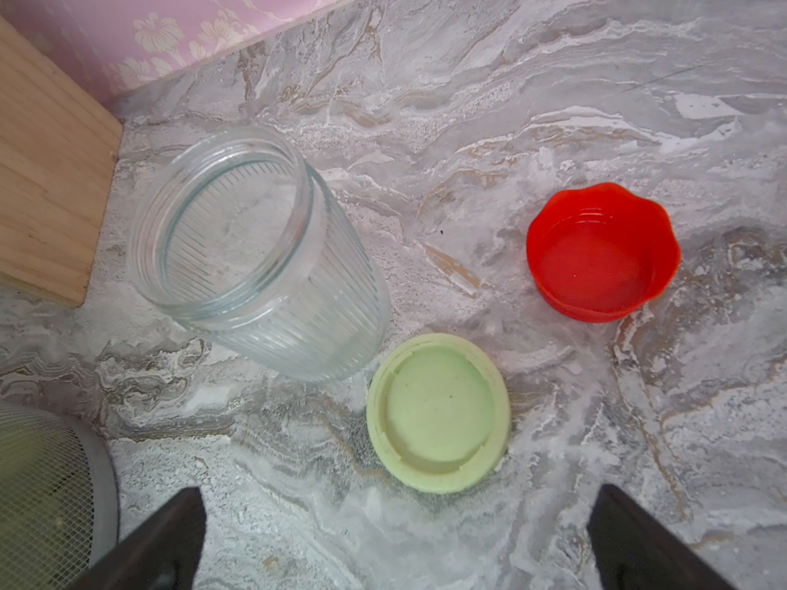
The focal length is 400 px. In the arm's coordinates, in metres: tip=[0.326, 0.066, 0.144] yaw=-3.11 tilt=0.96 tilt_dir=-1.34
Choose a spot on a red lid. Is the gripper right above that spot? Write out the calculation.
Red lid: at (601, 245)
Where the gripper would land: (461, 504)
Gap right in the image ≈ 0.093 m
Gap up in the image ≈ 0.129 m
Image right, in the arm's axes = (cos(yaw), sin(yaw)) = (cos(-3.11), sin(-3.11)) = (-1.000, -0.032)
Image up, in the arm's axes = (-sin(yaw), cos(yaw)) = (0.032, -1.000)
Move = gap right × image right + gap up × image up = 0.093 × (-1.000, -0.032) + 0.129 × (0.032, -1.000) = (-0.089, -0.132) m
Goal = tip + move = (0.326, 0.066) + (-0.089, -0.132) = (0.237, -0.066) m
Length of the move = √((-0.089)² + (-0.132)²) = 0.159 m
Lined up (within 0.02 m)? 0.159 ≥ 0.02, so no
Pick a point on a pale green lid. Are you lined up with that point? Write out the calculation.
Pale green lid: at (436, 395)
Where the gripper would land: (461, 504)
Gap right in the image ≈ -0.009 m
Gap up in the image ≈ 0.051 m
Image right, in the arm's axes = (cos(yaw), sin(yaw)) = (cos(-3.11), sin(-3.11)) = (-1.000, -0.032)
Image up, in the arm's axes = (-sin(yaw), cos(yaw)) = (0.032, -1.000)
Move = gap right × image right + gap up × image up = -0.009 × (-1.000, -0.032) + 0.051 × (0.032, -1.000) = (0.011, -0.051) m
Goal = tip + move = (0.326, 0.066) + (0.011, -0.051) = (0.337, 0.015) m
Length of the move = √(0.011² + (-0.051)²) = 0.052 m
Lined up (within 0.02 m)? 0.052 ≥ 0.02, so no
